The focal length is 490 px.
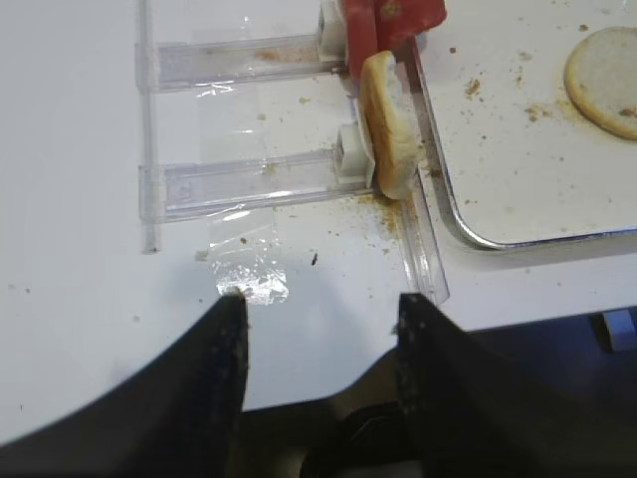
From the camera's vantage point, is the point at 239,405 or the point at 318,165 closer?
the point at 239,405

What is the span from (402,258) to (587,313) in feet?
0.397

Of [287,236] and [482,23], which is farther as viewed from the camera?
[482,23]

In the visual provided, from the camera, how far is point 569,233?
328mm

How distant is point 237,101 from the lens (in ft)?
1.176

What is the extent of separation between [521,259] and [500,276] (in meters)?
0.019

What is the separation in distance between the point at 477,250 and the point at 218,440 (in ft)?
0.865

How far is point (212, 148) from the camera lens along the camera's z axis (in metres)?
0.343

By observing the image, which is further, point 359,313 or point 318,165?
point 318,165

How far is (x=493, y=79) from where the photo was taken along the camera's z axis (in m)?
0.371

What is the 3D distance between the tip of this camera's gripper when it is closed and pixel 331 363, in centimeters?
18.4

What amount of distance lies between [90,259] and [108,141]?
0.085 m

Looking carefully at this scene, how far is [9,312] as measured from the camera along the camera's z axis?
0.298 m

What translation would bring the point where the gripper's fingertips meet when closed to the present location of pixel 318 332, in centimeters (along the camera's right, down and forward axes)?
(-0.1, 4.4, 18.0)

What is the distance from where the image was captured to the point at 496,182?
0.340 meters

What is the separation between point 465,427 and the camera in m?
0.072

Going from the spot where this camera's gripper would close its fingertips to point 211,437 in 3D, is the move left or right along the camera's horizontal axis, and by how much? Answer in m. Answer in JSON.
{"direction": "left", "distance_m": 0.020}

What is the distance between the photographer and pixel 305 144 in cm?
34.8

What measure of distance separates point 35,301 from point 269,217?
0.151 meters

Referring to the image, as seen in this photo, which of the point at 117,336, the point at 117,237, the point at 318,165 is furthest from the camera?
the point at 318,165

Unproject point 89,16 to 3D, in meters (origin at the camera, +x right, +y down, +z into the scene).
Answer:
(-0.178, -0.154, 0.380)

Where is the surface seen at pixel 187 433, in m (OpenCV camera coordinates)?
(-0.019, 0.032, 0.071)

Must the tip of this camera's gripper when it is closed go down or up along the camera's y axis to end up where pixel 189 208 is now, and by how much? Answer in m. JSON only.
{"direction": "up", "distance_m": 0.033}

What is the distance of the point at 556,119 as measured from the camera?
36.0 centimetres

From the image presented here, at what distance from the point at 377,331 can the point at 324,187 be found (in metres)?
0.102

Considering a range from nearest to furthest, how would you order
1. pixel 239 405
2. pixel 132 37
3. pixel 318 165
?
pixel 239 405 → pixel 318 165 → pixel 132 37

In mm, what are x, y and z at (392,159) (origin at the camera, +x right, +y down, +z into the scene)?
(41, -31, 272)
